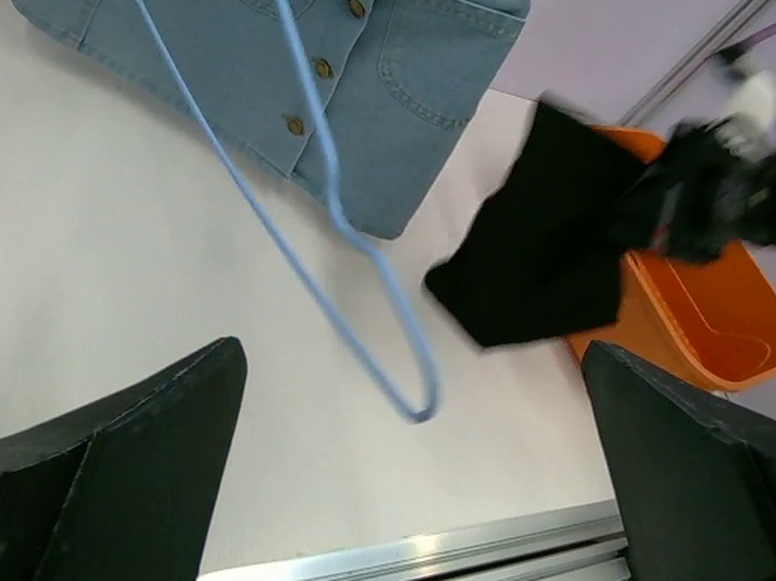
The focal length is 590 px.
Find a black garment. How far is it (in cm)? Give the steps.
Location: (532, 274)
Edge pixels: (490, 346), (619, 146)
Span in pixels = √((619 - 490)² + (346 - 146)²) = 238 px
Real span ≈ 20.6 cm
Depth = focal length · real span / span in pixels = 590 · 20.6 / 238 = 51.1 cm
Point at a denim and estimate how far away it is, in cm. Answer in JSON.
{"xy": [445, 3], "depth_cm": 46.6}
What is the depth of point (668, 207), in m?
0.42
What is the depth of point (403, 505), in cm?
56.0
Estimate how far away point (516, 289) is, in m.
0.48
